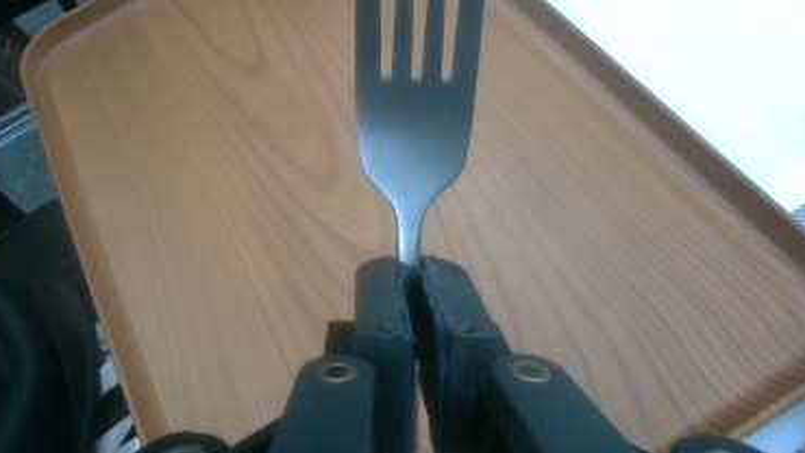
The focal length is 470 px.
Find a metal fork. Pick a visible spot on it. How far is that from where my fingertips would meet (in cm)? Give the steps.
Where the fingertips would meet: pixel (402, 288), depth ≈ 11.2 cm
Metal fork: pixel (414, 112), depth ≈ 10.3 cm
Ahead = object depth − fingertip depth = 10.3 − 11.2 = -0.9 cm
Right of the fingertips ≈ 0.2 cm
Down from the fingertips ≈ -3.9 cm
Total distance = √(ahead² + right² + down²) = √((-0.9)² + 0.2² + (-3.9)²) = 4.0 cm
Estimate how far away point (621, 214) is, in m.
0.204
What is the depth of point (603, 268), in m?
0.198
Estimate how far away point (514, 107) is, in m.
0.230
